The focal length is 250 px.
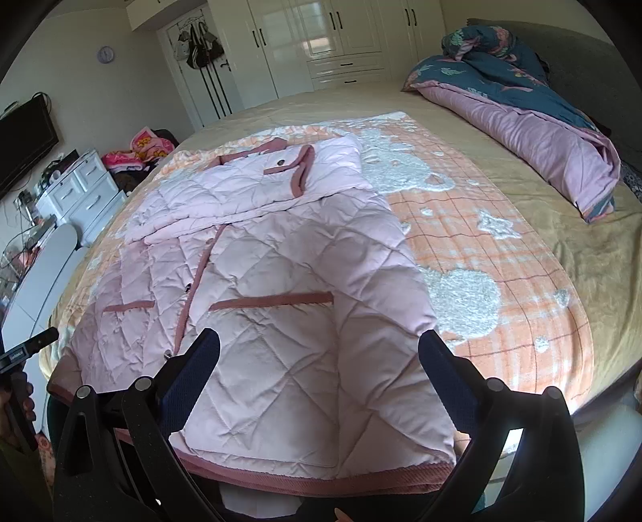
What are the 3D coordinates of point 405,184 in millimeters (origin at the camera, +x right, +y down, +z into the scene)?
(148, -137, 389)

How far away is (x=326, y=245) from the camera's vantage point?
28.6 centimetres

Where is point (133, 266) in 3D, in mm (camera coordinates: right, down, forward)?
(-349, 4, 369)

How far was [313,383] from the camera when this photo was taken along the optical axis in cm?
18.1

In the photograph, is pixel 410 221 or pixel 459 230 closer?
pixel 459 230

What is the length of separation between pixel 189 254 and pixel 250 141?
1.813 ft

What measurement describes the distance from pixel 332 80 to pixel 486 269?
2688 millimetres

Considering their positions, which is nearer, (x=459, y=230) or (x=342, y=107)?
(x=459, y=230)

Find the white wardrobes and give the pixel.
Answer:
[321,40]

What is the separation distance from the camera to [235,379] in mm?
193

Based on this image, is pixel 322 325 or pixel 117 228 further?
pixel 117 228

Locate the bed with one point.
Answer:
[581,249]

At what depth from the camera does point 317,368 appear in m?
0.192

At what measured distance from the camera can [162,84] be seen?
6.730 feet

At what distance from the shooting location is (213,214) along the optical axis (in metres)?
0.379

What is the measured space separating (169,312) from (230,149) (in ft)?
2.146

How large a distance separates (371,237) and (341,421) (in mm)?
190

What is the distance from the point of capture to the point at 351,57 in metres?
1.872

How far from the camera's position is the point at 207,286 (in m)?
0.290
